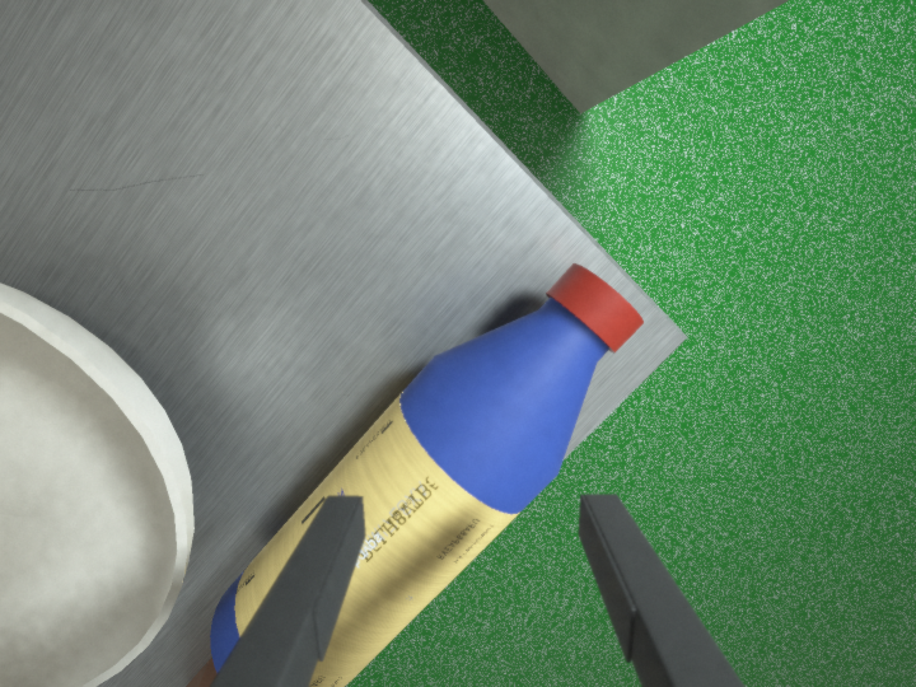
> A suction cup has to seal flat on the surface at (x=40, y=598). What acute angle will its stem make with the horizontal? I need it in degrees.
49
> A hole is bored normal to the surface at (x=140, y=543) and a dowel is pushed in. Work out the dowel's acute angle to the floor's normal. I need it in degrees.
41
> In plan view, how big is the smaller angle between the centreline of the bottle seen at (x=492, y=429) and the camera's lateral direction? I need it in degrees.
48
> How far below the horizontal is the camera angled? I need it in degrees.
71
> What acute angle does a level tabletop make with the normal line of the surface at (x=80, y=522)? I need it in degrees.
85
